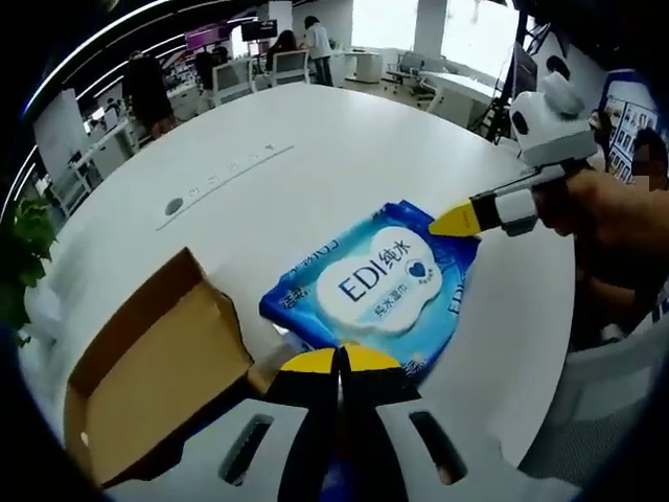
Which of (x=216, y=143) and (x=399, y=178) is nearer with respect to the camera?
(x=399, y=178)

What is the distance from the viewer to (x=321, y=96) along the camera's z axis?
615 millimetres

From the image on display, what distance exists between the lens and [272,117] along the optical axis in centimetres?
49.7

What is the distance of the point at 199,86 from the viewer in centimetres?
170.2

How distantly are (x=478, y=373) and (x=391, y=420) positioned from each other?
179 mm

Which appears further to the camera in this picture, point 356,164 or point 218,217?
point 356,164

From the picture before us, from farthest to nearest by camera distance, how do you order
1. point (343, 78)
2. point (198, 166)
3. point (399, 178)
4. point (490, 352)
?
1. point (343, 78)
2. point (198, 166)
3. point (399, 178)
4. point (490, 352)

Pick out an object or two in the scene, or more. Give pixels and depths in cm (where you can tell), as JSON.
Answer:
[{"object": "wet-wipe pack", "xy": [375, 288], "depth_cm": 15.4}, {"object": "shoe box", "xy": [157, 370]}]

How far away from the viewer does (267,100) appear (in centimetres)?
61.8

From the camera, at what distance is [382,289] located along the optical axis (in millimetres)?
154

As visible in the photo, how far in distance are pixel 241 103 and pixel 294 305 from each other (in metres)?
0.848

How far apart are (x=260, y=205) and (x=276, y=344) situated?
18.9 cm

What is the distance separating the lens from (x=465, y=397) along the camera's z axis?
14.8cm

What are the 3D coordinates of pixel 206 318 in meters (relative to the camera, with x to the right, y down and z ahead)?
(-0.133, 0.067, 0.180)

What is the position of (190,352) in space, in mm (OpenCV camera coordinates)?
(-143, 97, 156)

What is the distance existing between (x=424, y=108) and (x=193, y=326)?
378.1cm

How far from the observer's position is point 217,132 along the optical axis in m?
0.469

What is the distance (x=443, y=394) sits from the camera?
0.503 feet
